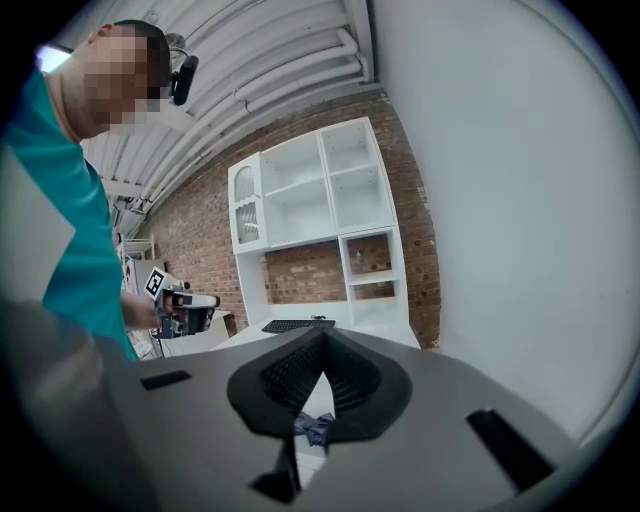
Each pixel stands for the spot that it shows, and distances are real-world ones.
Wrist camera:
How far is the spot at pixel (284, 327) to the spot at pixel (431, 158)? Best guess: 50.6 inches.
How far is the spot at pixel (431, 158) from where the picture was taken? The depth is 25.2 inches.
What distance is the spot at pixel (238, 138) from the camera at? About 48.6 inches from the camera.
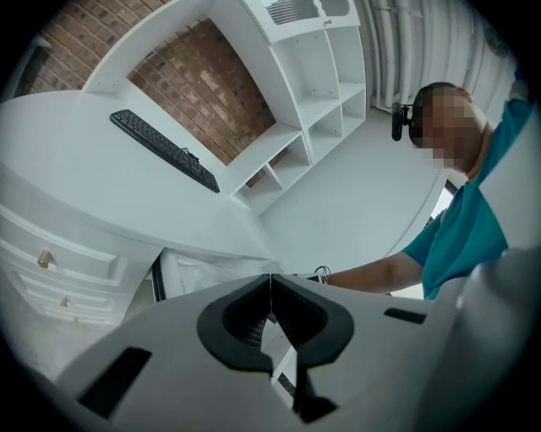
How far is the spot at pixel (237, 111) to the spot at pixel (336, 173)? Best guess: 35.2 inches.
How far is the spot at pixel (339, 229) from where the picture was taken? The depth is 33.8 inches.
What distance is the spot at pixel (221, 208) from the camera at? About 17.9 inches from the camera.
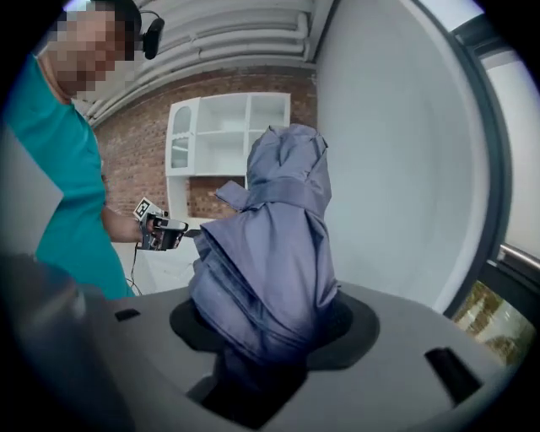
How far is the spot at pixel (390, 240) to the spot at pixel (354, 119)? Best guess: 22.3 inches.
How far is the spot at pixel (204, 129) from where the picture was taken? The depth is 34.2 inches.
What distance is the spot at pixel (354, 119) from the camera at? About 18.4 inches from the camera.
